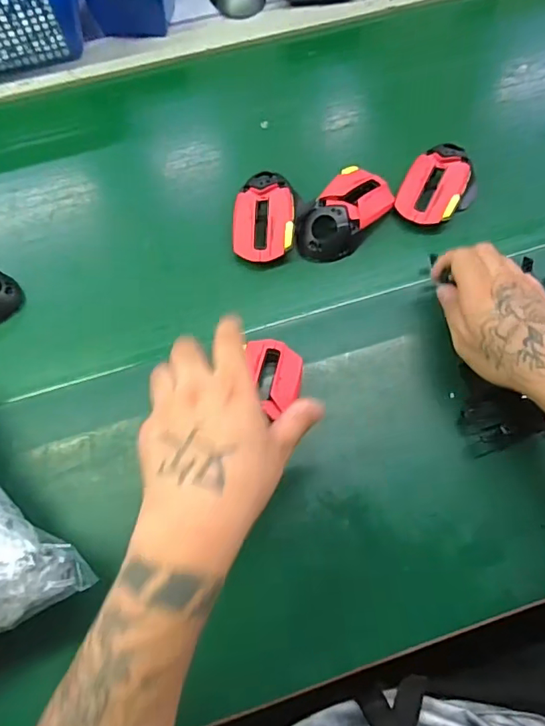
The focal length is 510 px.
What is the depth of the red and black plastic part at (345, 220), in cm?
53.6
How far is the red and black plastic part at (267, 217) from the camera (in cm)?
53.6
